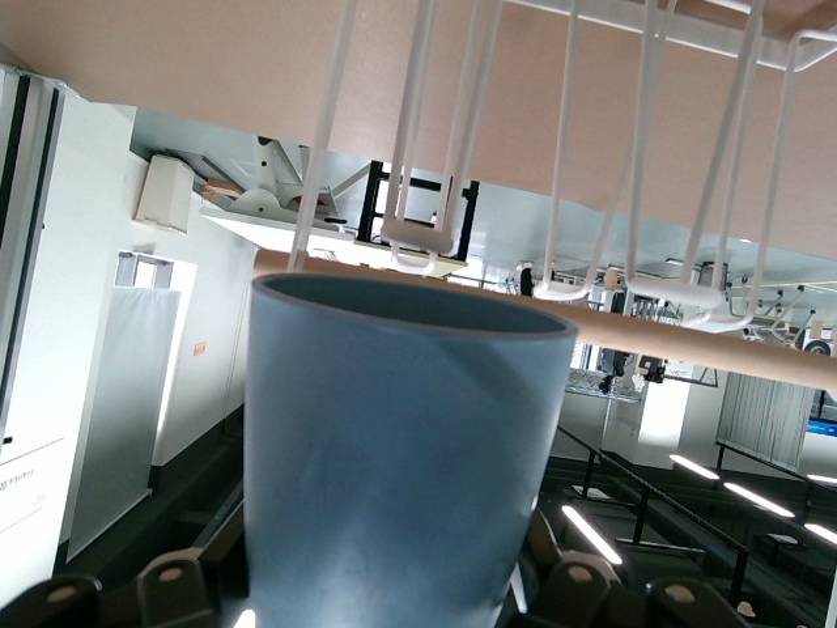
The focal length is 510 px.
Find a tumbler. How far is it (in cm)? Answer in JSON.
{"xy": [392, 458], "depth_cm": 9.9}
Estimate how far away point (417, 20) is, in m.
0.292
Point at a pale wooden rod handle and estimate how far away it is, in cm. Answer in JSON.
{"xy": [706, 348], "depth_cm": 19.1}
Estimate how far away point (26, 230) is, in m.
0.549
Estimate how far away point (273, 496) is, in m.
0.110
